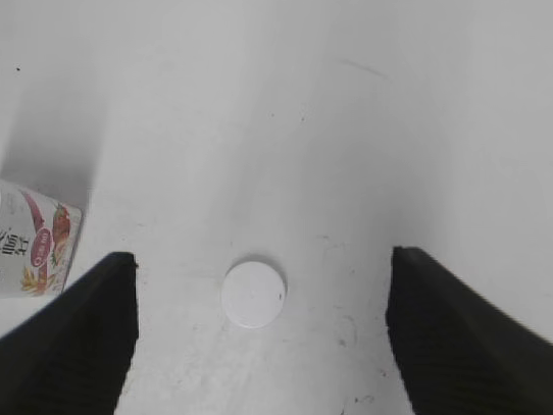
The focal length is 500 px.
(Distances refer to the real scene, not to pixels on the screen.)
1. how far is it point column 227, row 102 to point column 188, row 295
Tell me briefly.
Roughly 12.5 centimetres in a straight line.
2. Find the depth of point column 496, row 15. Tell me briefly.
33.1 centimetres from the camera.
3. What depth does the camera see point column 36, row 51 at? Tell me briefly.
Somewhere near 32.7 centimetres.
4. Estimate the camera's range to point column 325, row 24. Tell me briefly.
33.0 centimetres or so.
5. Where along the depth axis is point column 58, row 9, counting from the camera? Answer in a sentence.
That's 32.9 centimetres.
